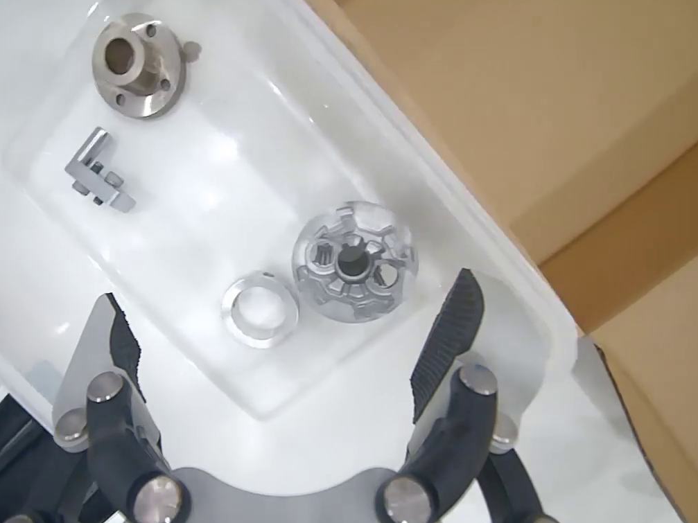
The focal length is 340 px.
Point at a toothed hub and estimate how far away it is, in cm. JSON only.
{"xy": [357, 271], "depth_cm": 16.8}
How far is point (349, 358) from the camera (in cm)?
21.9
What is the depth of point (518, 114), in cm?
17.7
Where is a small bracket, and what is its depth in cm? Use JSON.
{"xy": [98, 171], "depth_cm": 21.3}
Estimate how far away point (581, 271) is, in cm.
16.2
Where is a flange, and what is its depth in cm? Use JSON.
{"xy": [137, 66], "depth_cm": 18.2}
